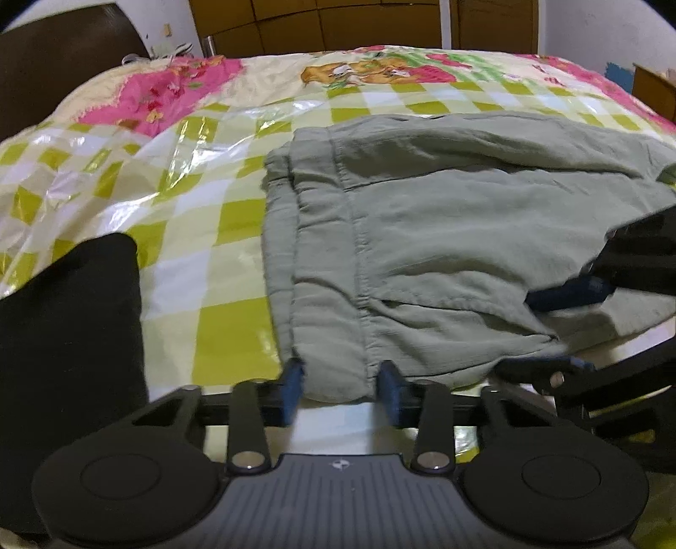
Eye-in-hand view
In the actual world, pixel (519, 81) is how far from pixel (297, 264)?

About 61.5 centimetres.

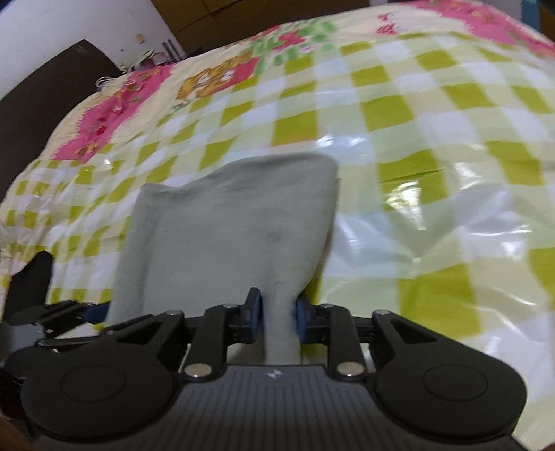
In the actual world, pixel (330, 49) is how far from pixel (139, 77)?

About 106.7 centimetres.

